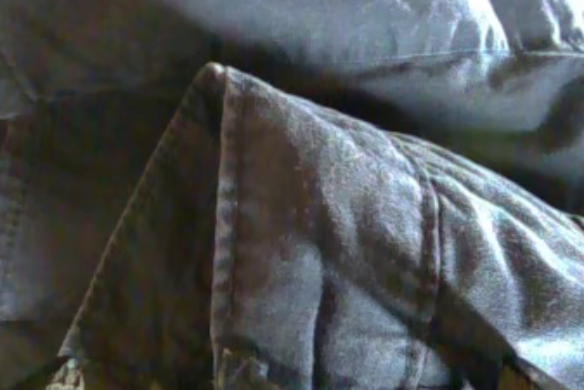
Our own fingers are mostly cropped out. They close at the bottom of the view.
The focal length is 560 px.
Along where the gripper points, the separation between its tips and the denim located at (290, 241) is 18 millimeters.
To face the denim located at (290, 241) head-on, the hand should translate 0 millimeters right and 17 millimeters up.
